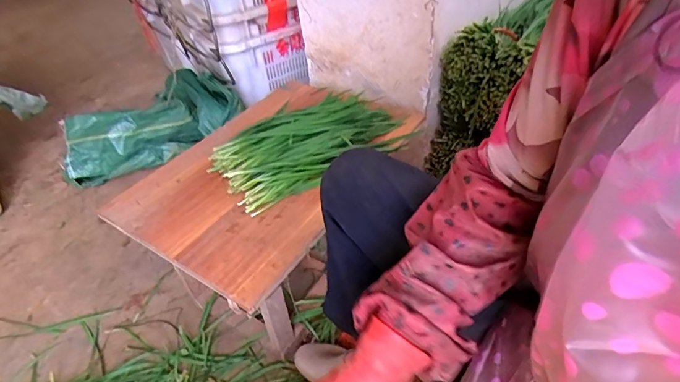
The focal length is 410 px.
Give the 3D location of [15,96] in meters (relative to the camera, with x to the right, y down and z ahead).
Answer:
(-0.839, -0.245, 1.064)

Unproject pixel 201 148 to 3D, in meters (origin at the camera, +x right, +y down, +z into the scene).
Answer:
(-0.269, -0.082, 0.801)

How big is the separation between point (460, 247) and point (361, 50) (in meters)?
0.729

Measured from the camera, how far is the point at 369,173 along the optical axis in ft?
1.695

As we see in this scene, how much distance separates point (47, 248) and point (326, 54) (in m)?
0.879

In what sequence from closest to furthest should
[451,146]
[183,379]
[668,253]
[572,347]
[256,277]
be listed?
[668,253], [572,347], [256,277], [183,379], [451,146]

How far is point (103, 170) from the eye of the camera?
3.882ft

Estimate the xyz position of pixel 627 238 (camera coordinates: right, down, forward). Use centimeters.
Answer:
(10.5, 1.7, 15.0)

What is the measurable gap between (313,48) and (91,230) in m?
0.761

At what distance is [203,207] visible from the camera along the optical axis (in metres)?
0.719

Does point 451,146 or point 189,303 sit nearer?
point 189,303

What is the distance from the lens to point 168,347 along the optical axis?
0.848m

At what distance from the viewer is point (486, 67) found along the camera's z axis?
842 millimetres

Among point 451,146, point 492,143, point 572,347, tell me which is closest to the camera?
point 572,347

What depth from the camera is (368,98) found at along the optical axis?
0.906 m

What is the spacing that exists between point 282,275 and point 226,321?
1.102ft

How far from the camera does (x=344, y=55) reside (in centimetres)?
101.7

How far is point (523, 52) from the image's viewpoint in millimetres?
805

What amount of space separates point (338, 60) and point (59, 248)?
86.8 cm

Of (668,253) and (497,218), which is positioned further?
(497,218)

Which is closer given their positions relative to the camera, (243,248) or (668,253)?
(668,253)

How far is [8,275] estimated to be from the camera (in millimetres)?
1016

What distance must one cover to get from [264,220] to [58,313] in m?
0.614
